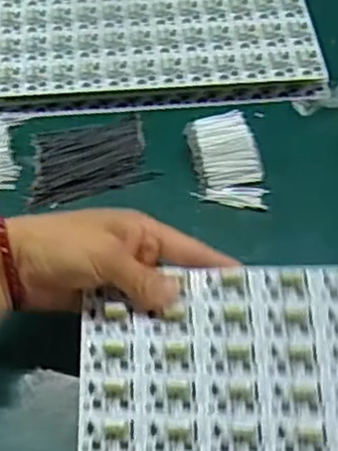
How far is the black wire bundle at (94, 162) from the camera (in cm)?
53.4
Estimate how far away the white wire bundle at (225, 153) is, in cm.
52.5
